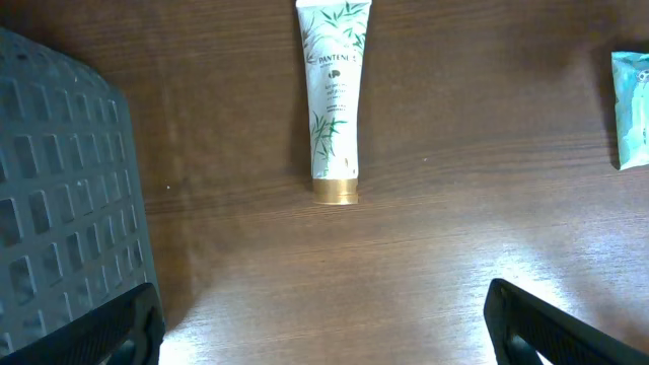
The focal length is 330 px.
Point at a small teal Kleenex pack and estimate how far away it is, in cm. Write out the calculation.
Pixel: (630, 62)
Edge pixels: (630, 52), (630, 167)
Size in the image = 167 - 52 = 115 px
Physical size: about 12.6 cm
Distance from the camera = focal length * physical size / size in the image = 330 * 12.6 / 115 = 36.2 cm
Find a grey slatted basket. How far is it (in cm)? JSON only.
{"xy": [75, 247], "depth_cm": 24.3}
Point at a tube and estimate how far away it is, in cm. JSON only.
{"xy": [335, 19], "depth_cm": 33.1}
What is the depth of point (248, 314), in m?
0.40
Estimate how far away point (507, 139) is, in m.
0.37
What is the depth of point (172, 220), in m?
0.39
